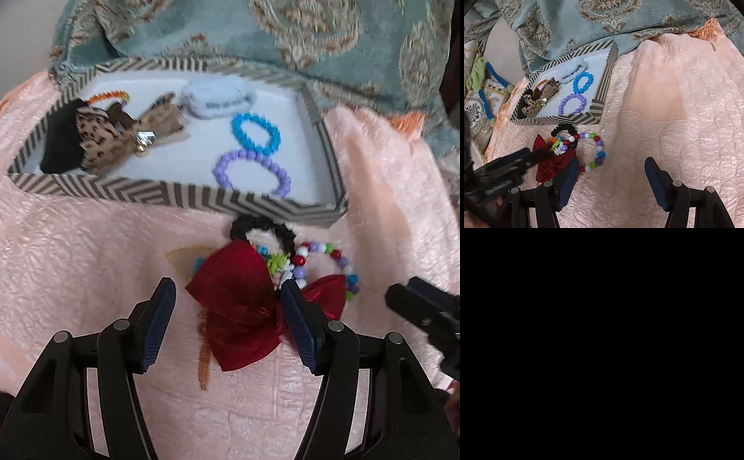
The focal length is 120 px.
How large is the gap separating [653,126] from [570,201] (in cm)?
15.9

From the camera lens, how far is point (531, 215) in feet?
0.471

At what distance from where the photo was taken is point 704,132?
0.117m

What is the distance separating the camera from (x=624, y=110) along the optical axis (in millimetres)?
169

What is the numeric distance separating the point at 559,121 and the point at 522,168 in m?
0.113

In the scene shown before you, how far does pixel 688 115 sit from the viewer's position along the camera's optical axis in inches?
5.39

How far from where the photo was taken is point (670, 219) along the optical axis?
3.7cm

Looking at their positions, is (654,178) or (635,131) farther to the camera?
(635,131)

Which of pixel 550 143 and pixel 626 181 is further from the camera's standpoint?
pixel 550 143

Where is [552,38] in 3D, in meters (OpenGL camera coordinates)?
(-0.199, 0.297, -0.384)

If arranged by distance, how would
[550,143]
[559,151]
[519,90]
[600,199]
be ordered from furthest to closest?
[519,90] > [550,143] > [559,151] > [600,199]

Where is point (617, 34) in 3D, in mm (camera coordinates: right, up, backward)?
(37, 248, -325)

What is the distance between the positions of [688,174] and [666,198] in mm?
72

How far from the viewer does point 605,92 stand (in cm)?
22.1

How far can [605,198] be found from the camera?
0.404ft

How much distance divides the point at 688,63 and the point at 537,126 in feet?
1.196

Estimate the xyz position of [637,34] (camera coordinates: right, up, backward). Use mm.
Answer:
(92, 230, -289)

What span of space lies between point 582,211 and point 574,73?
0.968 feet

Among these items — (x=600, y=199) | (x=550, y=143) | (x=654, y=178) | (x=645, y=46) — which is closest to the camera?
(x=654, y=178)

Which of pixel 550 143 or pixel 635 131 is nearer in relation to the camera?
pixel 635 131

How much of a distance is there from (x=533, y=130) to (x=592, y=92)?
0.586ft

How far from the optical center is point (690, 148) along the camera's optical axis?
11.5 centimetres

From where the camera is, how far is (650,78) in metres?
0.192
